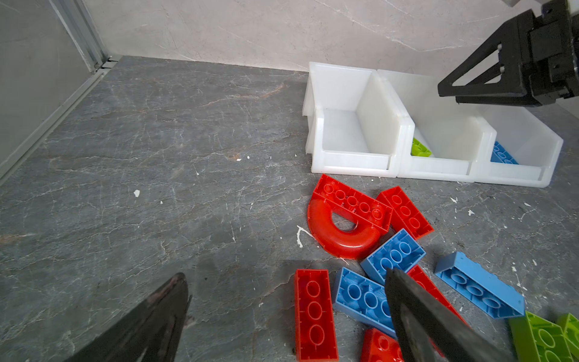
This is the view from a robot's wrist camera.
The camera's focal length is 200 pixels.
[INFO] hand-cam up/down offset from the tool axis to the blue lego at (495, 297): down by 4.3 in
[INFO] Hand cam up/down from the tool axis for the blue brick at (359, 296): down
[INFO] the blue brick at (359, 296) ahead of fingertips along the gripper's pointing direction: 2.3 in
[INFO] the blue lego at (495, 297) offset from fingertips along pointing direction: 2.5 in
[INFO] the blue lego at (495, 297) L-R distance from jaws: right by 8.1 in
